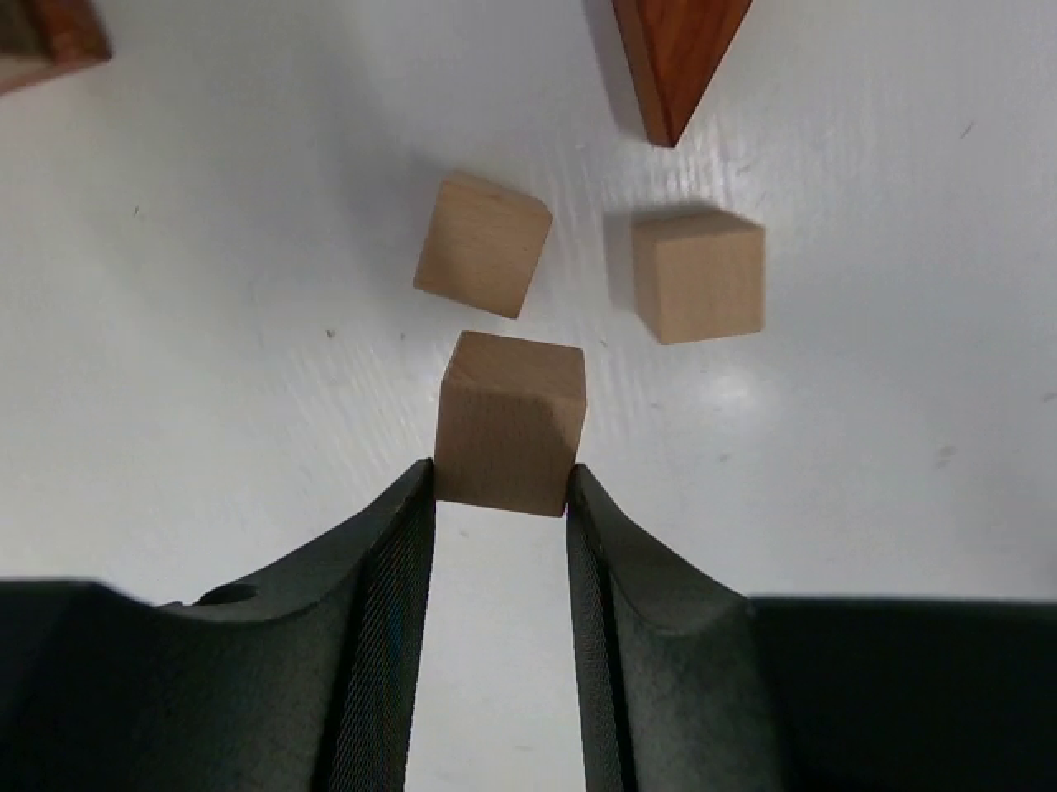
Query: How wide is the tan wooden block at x=512, y=391, so I know how far to open the claw?
Result: 2.9 centimetres
Query: I'd like the distance from the camera to the tan wooden block at x=512, y=391.
Result: 13.2 centimetres
